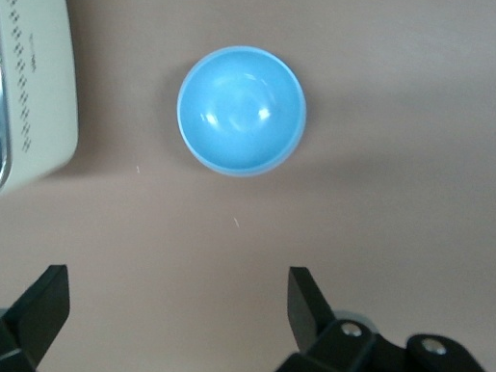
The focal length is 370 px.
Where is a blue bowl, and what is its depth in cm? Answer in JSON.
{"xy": [242, 100], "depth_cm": 42.7}
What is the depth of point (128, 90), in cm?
44.5
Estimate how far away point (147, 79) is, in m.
0.443
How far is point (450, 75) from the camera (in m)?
0.428
